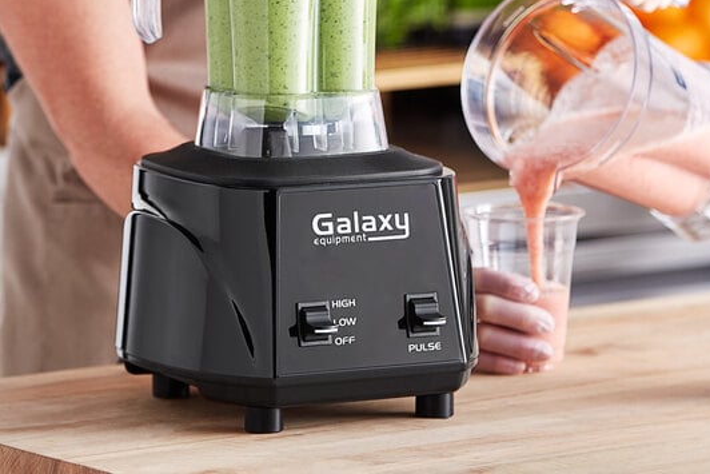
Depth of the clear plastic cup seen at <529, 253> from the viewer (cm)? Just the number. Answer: 201.3
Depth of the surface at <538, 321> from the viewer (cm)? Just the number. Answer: 198.7
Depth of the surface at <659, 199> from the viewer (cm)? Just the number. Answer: 212.0
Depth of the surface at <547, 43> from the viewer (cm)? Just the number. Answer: 210.5
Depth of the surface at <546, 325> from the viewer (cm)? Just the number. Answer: 198.6
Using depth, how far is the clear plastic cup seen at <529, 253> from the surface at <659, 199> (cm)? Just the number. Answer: 15.9
